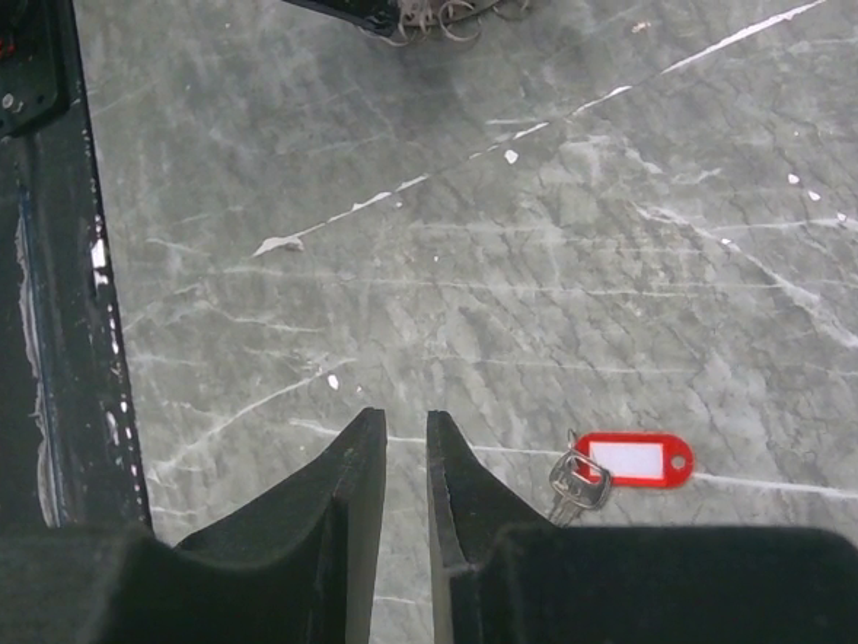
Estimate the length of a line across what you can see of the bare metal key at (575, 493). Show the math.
Physical size ≈ 2.4 cm
Opposite edges: (550, 479), (599, 508)
Size in pixels = √((599 − 550)² + (508 − 479)²) = 57 px
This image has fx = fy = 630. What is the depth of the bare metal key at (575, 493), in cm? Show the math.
Depth = focal length × physical size / size in pixels = 630 × 2.4 / 57 = 26.5 cm
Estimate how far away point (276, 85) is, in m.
0.365
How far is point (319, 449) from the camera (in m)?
0.325
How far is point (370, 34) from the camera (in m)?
0.345
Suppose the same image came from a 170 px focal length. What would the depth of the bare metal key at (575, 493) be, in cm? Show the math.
Depth = focal length × physical size / size in pixels = 170 × 2.4 / 57 = 7.2 cm
